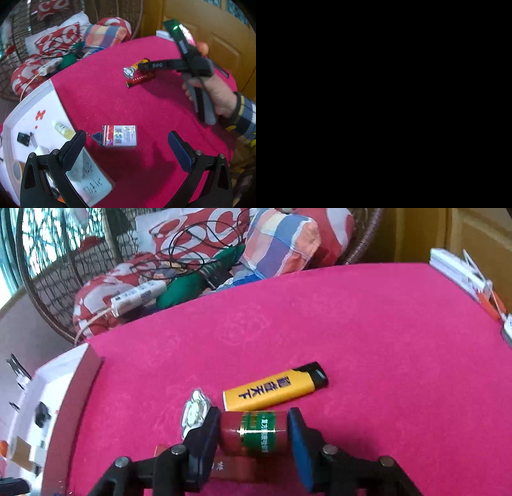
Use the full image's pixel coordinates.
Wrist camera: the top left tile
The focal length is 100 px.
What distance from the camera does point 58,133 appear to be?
159 millimetres

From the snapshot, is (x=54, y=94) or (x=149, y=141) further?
(x=54, y=94)

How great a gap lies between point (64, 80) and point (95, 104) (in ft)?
0.526

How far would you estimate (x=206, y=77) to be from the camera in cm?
10.8

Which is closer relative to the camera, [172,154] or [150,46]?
[172,154]

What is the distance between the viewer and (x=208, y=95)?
0.419 feet

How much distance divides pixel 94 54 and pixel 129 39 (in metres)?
0.207

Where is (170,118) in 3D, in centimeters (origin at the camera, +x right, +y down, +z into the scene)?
(8.8, 2.7, 18.3)

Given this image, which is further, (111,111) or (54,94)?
(54,94)

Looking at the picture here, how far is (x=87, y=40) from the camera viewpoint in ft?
1.567

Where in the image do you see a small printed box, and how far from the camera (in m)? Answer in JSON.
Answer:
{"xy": [120, 136], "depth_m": 0.133}

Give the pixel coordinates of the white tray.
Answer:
(30, 102)

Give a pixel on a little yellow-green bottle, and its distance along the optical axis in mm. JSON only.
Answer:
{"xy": [64, 128], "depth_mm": 148}

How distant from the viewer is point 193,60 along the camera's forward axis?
11.1 cm

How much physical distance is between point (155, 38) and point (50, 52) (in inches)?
26.83

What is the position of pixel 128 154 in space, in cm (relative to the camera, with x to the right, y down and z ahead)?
(0.2, 8.0, 14.6)

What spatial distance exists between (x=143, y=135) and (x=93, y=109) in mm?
112

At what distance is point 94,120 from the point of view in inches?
7.20

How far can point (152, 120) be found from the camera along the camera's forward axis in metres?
0.181

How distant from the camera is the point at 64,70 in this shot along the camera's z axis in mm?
296
